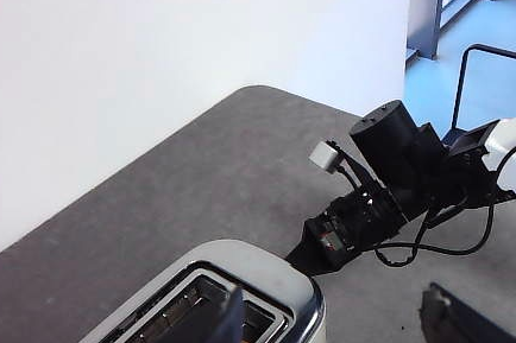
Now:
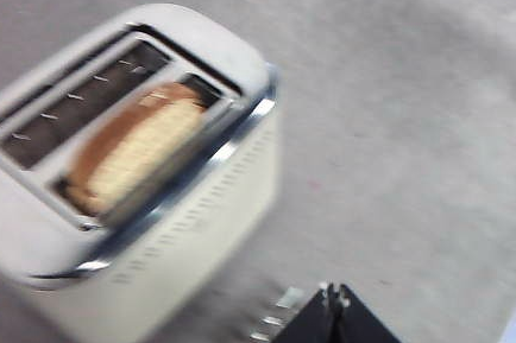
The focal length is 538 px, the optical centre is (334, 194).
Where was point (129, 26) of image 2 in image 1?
[191, 265]
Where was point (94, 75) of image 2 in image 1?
[161, 313]
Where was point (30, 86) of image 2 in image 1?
[106, 331]
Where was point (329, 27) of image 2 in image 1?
hidden
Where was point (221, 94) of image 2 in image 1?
[274, 316]
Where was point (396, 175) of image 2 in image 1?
out of view
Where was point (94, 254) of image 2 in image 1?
out of view
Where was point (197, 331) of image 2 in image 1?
out of view
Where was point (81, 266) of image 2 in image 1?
out of view
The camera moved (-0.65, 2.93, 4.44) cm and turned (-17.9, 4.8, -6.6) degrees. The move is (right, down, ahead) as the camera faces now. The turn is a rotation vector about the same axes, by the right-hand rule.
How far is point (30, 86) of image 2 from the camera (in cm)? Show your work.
Same point in image 1: (106, 331)
Lens distortion: small
Without the rotation = (106, 331) rotated by (17.9, -4.8, 6.6) degrees = (52, 132)
Parallax in y = 132 - 86 = 46 px
Pixels from centre = 132 - 194 = -62 px
Depth = (focal length * move down - pixels from centre * move ahead) / parallax = (538 * 2.93 - (-62) * 4.44) / 46 = (1576.34 - (-275.28)) / 46 = 1851.62 / 46 = 40.3 cm
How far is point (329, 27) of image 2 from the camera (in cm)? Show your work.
Same point in image 1: hidden, so can't triangulate
Estimated depth ~ 73.5 cm
